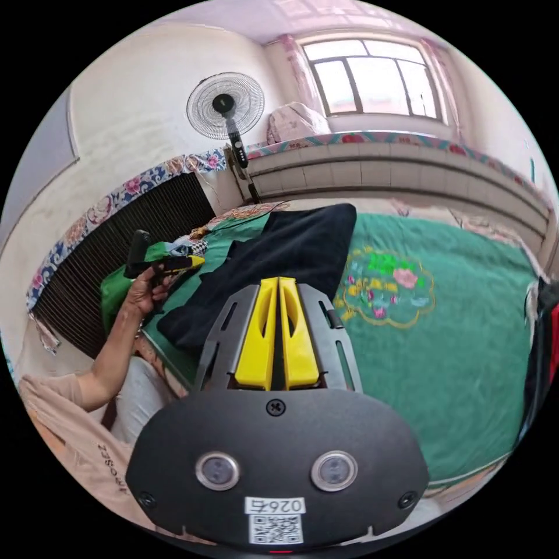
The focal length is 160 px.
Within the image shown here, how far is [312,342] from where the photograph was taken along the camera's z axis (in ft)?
0.240

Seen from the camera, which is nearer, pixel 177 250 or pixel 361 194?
pixel 177 250

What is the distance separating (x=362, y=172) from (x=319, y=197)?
1.424 feet

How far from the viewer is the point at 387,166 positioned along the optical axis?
2.943ft

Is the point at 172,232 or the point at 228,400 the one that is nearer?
the point at 228,400

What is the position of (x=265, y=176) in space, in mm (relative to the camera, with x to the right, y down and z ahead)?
(-130, -1057, 1391)

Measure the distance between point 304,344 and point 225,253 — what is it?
668 mm

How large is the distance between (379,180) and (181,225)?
5.128 ft

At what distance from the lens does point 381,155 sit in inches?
33.69

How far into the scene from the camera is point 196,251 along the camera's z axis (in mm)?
645

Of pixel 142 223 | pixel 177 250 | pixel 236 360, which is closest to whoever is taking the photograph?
pixel 236 360

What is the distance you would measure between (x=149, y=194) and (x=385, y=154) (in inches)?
66.00

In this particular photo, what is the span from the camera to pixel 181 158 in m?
0.854

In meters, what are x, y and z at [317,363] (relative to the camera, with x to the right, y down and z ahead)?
(0.017, 0.034, 0.065)

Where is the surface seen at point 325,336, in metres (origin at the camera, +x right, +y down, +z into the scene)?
(0.023, 0.025, 0.075)

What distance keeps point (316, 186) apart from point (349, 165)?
34.7cm

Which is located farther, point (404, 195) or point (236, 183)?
point (236, 183)

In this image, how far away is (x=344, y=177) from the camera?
3.687 ft

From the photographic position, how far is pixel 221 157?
3.866 feet

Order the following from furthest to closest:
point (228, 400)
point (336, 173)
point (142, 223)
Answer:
point (336, 173), point (142, 223), point (228, 400)

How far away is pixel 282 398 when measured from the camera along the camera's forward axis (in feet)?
0.154

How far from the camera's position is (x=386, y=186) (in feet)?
3.306
